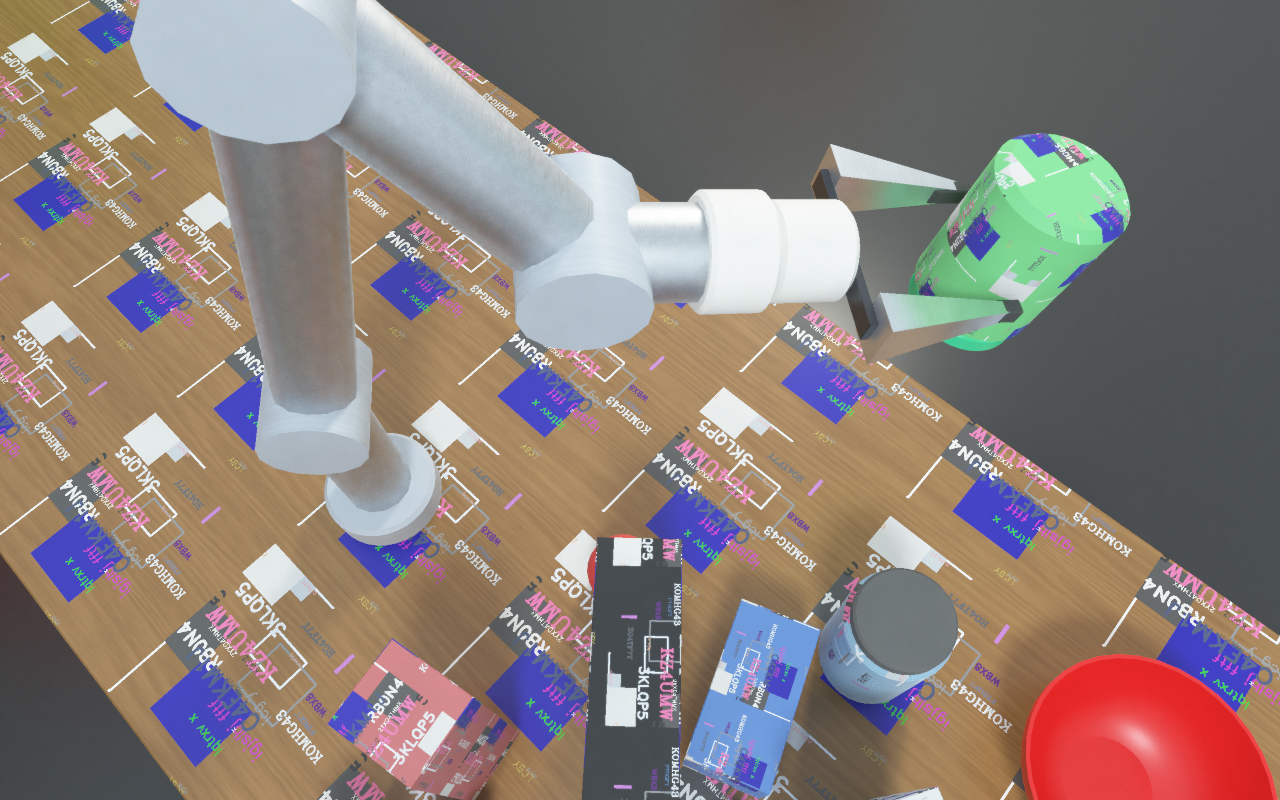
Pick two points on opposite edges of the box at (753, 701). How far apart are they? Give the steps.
Actual size ≈ 13.3 cm
Endpoints: (724, 783), (784, 615)
Apparent size = sqrt((784 - 724)^2 + (783 - 615)^2) = 178 px
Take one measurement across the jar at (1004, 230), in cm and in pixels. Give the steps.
Actual size ≈ 8.4 cm
Endpoints: (968, 192), (1062, 290)
Apparent size = sqrt((1062 - 968)^2 + (290 - 192)^2) = 136 px
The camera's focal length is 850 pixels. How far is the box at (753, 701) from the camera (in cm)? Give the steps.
Depth = focal length * actual size / apparent size = 850 * 13.3 / 178 = 63.5 cm
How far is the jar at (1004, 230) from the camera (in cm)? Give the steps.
Depth = focal length * actual size / apparent size = 850 * 8.4 / 136 = 52.5 cm
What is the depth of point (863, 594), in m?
0.625
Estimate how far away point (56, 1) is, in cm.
115.4
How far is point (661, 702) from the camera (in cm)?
52.0
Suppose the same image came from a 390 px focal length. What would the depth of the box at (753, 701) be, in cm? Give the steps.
Depth = focal length * actual size / apparent size = 390 * 13.3 / 178 = 29.1 cm
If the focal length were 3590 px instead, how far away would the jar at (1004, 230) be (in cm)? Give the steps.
Depth = focal length * actual size / apparent size = 3590 * 8.4 / 136 = 221.7 cm
